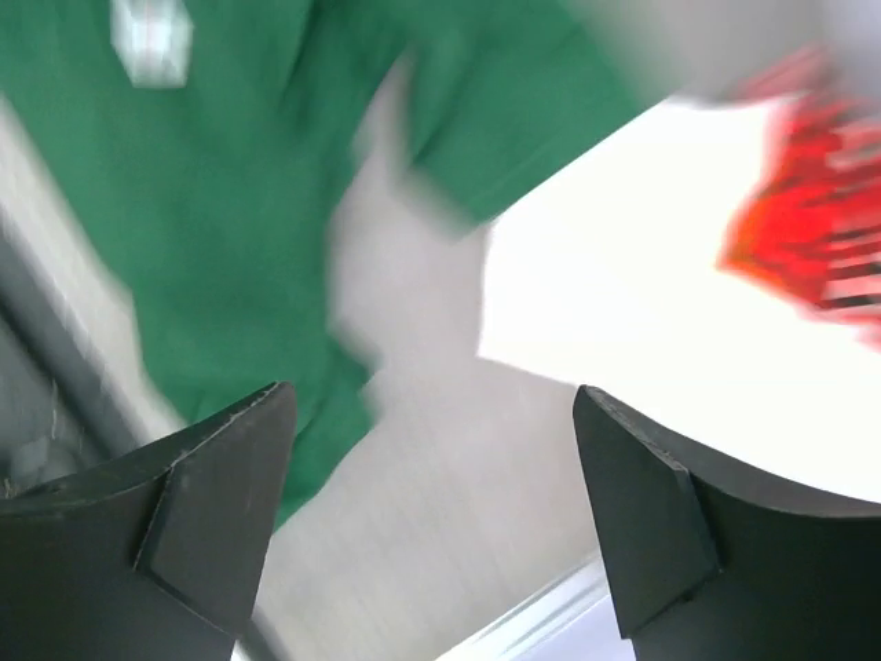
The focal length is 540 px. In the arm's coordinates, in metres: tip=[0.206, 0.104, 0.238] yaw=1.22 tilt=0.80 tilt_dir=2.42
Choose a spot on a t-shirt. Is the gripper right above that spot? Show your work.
T-shirt: pixel (203, 185)
Going straight down, the gripper lands at: (327, 317)
Offset right in the picture ≈ -0.066 m
Offset up in the picture ≈ 0.075 m
Picture right, in the arm's axes = (cos(yaw), sin(yaw)) = (cos(1.22), sin(1.22)) = (0.344, 0.939)
Picture up, in the arm's axes = (-sin(yaw), cos(yaw)) = (-0.939, 0.344)
Move = offset right · picture right + offset up · picture up = -0.066 · (0.344, 0.939) + 0.075 · (-0.939, 0.344) = (-0.093, -0.036) m
Goal = tip + move = (0.206, 0.104) + (-0.093, -0.036) = (0.113, 0.068) m
Length of the move = √((-0.093)² + (-0.036)²) = 0.100 m
Lined up (within 0.02 m)? 0.100 ≥ 0.02, so no
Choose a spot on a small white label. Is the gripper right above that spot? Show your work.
Small white label: pixel (152, 28)
Going straight down, the gripper lands at: (327, 317)
Offset right in the picture ≈ -0.084 m
Offset up in the picture ≈ 0.149 m
Picture right, in the arm's axes = (cos(yaw), sin(yaw)) = (cos(1.22), sin(1.22)) = (0.344, 0.939)
Picture up, in the arm's axes = (-sin(yaw), cos(yaw)) = (-0.939, 0.344)
Move = offset right · picture right + offset up · picture up = -0.084 · (0.344, 0.939) + 0.149 · (-0.939, 0.344) = (-0.169, -0.028) m
Goal = tip + move = (0.206, 0.104) + (-0.169, -0.028) = (0.037, 0.076) m
Length of the move = √((-0.169)² + (-0.028)²) = 0.171 m
Lined up (within 0.02 m)? 0.171 ≥ 0.02, so no
